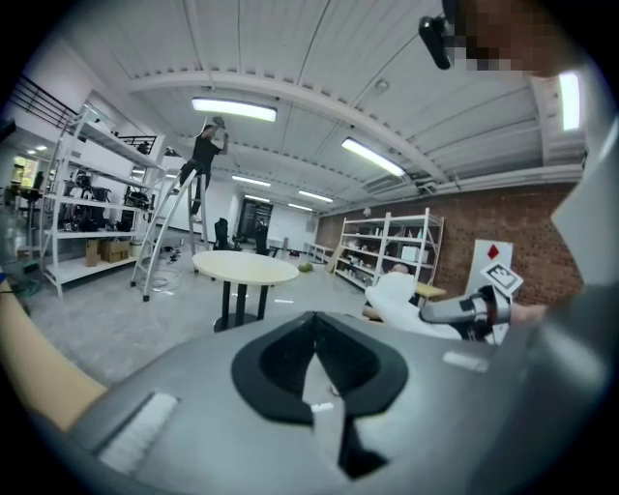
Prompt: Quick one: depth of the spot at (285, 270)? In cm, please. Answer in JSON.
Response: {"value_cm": 124.0}

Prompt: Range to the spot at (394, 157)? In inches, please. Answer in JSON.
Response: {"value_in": 80.6}

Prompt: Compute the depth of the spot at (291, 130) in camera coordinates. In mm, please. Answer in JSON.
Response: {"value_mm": 2001}

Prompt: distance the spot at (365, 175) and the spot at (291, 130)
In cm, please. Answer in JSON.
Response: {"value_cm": 190.6}

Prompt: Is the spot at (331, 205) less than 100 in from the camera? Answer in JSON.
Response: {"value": false}

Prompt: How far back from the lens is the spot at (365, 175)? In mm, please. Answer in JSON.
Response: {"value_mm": 3076}

